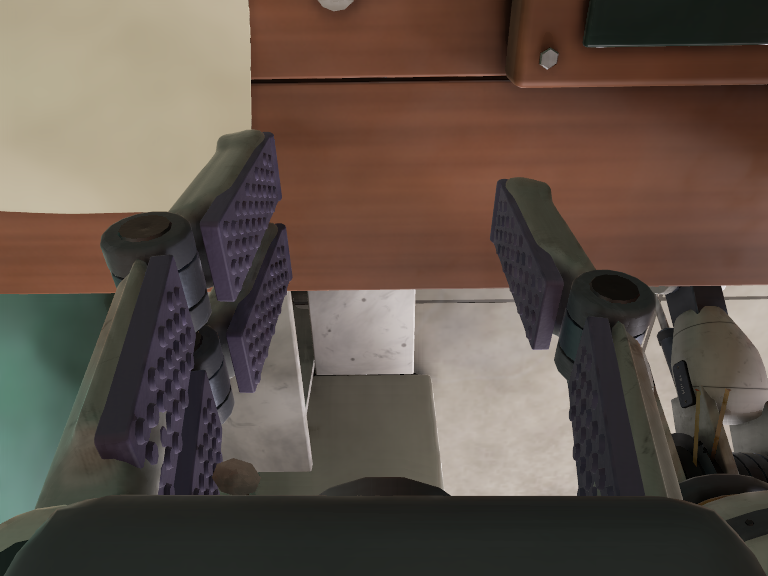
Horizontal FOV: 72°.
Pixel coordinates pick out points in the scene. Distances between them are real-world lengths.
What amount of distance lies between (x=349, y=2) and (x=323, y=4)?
0.043 ft

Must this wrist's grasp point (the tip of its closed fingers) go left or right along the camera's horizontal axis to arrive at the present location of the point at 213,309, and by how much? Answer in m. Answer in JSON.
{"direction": "left", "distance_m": 0.038}

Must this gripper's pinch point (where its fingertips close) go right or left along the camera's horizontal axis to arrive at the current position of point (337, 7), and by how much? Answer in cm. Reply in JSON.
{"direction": "left", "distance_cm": 2.4}

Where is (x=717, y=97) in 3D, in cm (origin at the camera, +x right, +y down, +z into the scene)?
(18.8, -10.7, 30.0)

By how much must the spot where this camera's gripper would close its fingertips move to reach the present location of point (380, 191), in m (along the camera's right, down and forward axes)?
(-0.003, -0.048, 0.198)

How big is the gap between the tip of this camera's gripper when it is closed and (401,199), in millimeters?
206

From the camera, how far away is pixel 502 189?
136 mm

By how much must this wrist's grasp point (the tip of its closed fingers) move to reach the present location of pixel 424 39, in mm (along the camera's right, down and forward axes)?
(21, -121, 151)

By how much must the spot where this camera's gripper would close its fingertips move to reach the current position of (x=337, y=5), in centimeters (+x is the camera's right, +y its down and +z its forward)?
(-2.4, -12.9, 13.3)

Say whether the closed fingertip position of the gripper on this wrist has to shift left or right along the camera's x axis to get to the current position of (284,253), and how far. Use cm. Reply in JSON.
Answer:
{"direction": "left", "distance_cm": 2.8}

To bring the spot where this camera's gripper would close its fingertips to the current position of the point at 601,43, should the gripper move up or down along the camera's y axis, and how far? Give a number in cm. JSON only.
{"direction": "up", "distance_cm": 10.4}

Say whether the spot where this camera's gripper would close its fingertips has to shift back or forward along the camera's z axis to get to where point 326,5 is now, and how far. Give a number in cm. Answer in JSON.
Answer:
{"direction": "forward", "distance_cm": 13.3}

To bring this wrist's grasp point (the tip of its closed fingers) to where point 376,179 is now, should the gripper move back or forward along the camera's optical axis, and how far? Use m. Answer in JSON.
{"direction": "forward", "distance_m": 0.194}

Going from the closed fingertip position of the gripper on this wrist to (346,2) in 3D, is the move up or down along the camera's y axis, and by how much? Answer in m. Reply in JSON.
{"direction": "up", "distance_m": 0.130}

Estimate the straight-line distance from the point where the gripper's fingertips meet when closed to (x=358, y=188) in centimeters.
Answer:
20.4

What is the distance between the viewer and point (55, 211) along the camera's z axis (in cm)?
33.5

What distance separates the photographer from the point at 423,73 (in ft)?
0.961

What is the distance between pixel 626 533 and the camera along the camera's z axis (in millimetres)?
22
